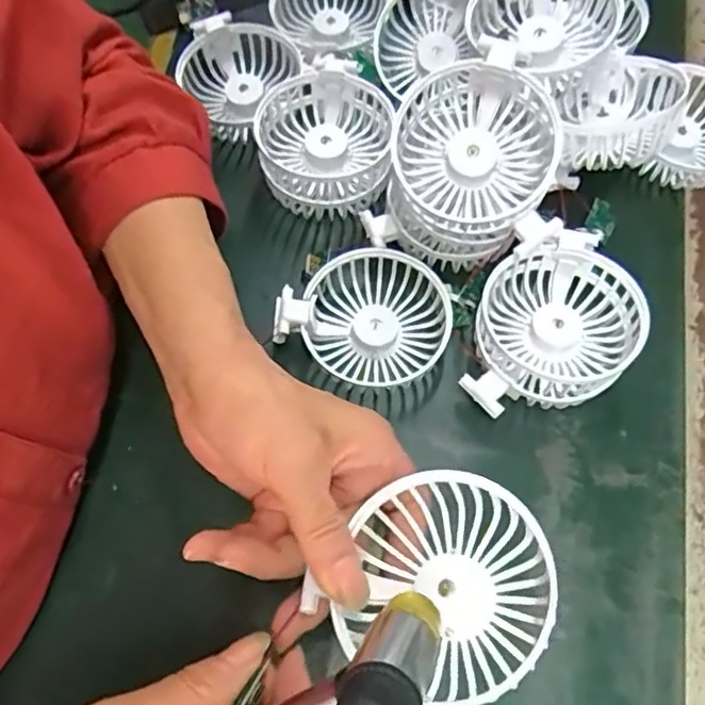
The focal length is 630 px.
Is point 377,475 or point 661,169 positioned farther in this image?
point 661,169

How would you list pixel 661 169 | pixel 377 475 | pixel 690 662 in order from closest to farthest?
pixel 377 475 < pixel 690 662 < pixel 661 169

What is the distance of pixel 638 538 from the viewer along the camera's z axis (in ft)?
1.173

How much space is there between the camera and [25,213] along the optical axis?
292 millimetres

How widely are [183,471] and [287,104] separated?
25.1 centimetres

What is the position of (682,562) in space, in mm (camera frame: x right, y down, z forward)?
(183, 117, 351)

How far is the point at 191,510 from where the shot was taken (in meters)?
0.374

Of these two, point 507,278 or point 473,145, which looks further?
point 507,278

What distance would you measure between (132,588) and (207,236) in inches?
7.77

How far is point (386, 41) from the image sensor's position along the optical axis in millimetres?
460

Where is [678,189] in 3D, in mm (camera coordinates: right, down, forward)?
(225, -113, 435)

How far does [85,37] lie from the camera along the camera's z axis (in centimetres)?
32.2

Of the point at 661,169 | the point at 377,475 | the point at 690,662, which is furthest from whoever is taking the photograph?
the point at 661,169

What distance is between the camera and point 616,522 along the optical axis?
0.361 metres

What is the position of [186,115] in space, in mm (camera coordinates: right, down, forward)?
(-93, -133, 354)

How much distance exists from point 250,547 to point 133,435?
0.476 feet

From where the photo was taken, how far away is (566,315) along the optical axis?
366 millimetres

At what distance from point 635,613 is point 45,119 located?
401 mm

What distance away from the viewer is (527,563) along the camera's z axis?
0.874 ft

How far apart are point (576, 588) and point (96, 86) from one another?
370 millimetres

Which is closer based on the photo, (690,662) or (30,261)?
(30,261)

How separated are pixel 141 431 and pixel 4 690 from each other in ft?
0.492

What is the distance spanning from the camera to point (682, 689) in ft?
1.087
